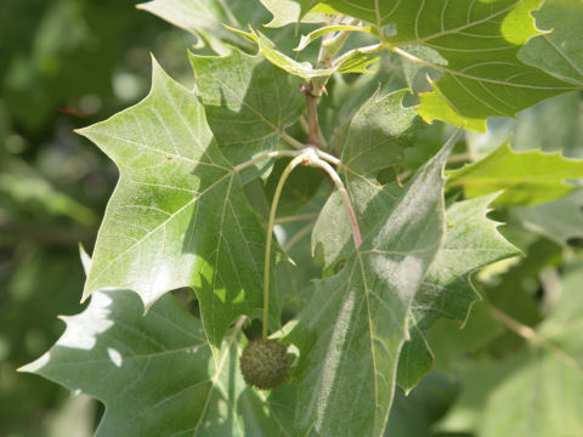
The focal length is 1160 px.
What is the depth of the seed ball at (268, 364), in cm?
56.3
